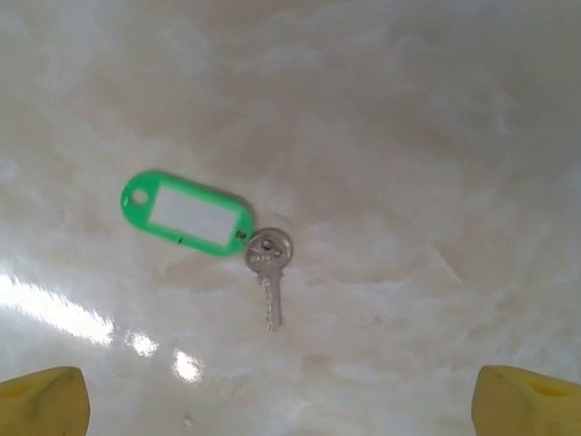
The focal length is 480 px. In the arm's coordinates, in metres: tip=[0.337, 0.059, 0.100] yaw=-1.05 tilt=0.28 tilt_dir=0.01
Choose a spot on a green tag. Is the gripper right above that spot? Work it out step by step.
Green tag: pixel (186, 212)
Going straight down, the gripper lands at: (245, 254)
Gap right in the picture: about -0.021 m
Gap up in the picture: about 0.017 m
Picture right, in the arm's axes = (cos(yaw), sin(yaw)) = (cos(-1.05), sin(-1.05)) = (0.498, -0.867)
Picture up, in the arm's axes = (-sin(yaw), cos(yaw)) = (0.867, 0.498)
Move = gap right * picture right + gap up * picture up = -0.021 * (0.498, -0.867) + 0.017 * (0.867, 0.498) = (0.004, 0.027) m
Goal = tip + move = (0.337, 0.059) + (0.004, 0.027) = (0.341, 0.086) m
Distance to move = sqrt(0.004^2 + 0.027^2) = 0.027 m
Lined up (within 0.02 m)? 0.027 >= 0.02, so no
